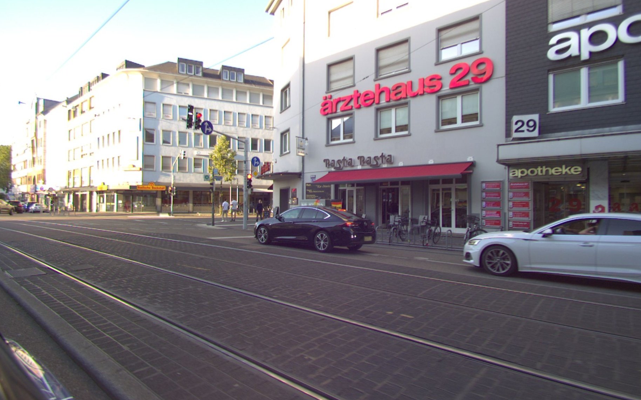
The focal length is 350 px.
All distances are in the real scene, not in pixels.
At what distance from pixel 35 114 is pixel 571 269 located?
282 ft

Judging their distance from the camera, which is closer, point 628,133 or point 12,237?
point 628,133

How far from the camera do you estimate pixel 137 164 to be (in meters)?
40.1

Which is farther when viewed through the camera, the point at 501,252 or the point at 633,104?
the point at 633,104

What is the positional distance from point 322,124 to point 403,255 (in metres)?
11.7

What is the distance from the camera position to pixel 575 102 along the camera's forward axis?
13.0m

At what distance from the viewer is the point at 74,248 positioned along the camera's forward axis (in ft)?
34.8

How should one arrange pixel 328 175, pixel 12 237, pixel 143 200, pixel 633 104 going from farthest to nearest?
1. pixel 143 200
2. pixel 328 175
3. pixel 12 237
4. pixel 633 104

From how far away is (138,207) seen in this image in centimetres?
4652

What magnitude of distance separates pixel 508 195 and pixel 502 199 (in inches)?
10.4

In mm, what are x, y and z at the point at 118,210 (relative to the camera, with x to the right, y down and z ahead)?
(-24419, 1201, 41867)

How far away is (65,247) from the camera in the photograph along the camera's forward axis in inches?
431

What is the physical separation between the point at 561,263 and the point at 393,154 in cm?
1145

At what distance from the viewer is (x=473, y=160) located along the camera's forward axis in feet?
49.7

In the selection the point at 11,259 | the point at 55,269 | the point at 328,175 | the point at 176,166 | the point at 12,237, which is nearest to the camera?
the point at 55,269

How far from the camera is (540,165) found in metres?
13.6

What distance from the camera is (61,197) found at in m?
55.3

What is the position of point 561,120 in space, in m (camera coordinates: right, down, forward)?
(8.97, -2.89, 13.12)

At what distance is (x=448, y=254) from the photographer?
11284 mm

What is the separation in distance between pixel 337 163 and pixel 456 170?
7209mm

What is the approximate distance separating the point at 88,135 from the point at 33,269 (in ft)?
166

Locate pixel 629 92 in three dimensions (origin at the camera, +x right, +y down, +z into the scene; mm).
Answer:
(10460, -3533, 11952)

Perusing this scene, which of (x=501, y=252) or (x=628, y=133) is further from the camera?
(x=628, y=133)
